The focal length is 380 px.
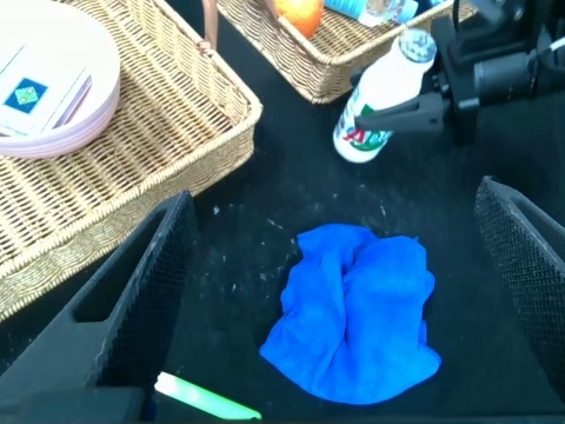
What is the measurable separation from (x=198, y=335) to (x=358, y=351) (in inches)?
5.34

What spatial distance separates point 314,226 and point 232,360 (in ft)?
0.490

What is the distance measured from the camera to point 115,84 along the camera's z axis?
328 millimetres

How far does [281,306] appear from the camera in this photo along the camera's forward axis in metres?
0.350

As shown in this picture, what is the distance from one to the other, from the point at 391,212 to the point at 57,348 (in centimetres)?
37.7

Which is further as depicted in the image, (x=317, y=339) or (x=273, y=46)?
(x=273, y=46)

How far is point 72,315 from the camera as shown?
7.7 centimetres

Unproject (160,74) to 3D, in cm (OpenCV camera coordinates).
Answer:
(-13.5, -15.3, 43.1)

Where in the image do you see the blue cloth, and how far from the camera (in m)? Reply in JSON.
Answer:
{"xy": [354, 312], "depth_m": 0.311}

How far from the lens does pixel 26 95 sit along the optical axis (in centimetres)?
34.3

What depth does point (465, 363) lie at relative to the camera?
351 mm

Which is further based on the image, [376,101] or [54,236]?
[376,101]

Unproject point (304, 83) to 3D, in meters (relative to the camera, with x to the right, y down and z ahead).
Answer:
(0.026, -0.152, 0.447)

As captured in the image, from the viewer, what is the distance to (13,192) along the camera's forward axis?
351mm

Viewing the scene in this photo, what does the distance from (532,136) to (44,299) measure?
0.591m

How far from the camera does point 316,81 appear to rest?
1.411ft

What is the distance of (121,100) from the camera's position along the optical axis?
1.347 ft

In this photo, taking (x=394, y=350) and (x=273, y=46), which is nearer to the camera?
(x=394, y=350)
